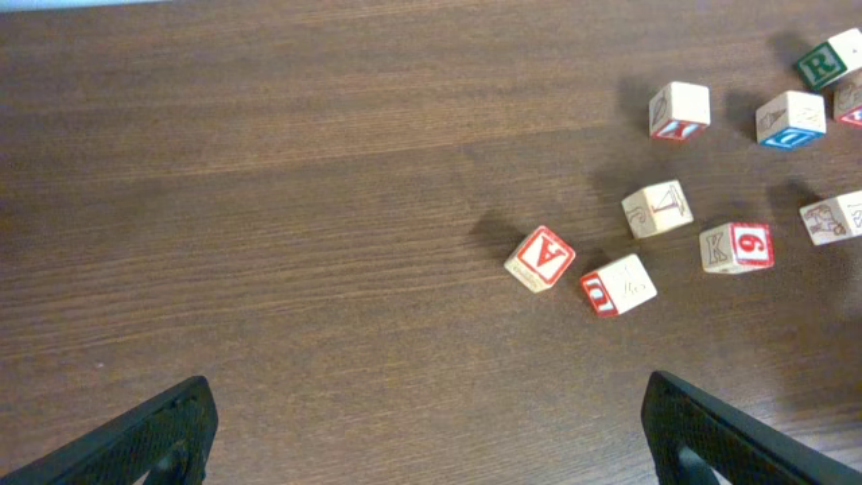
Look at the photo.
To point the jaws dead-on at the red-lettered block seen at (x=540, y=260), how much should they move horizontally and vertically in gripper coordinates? right 2.7 in, down 2.4 in
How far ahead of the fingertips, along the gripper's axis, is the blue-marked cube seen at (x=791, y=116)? approx. 10.4 in
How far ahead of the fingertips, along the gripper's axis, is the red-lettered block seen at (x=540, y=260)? approx. 6.9 in
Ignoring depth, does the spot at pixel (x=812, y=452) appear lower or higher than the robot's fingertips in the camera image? lower
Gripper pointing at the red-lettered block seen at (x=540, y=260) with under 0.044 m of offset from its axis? no
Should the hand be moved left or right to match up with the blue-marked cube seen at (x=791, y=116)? right
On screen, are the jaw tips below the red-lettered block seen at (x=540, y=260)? yes
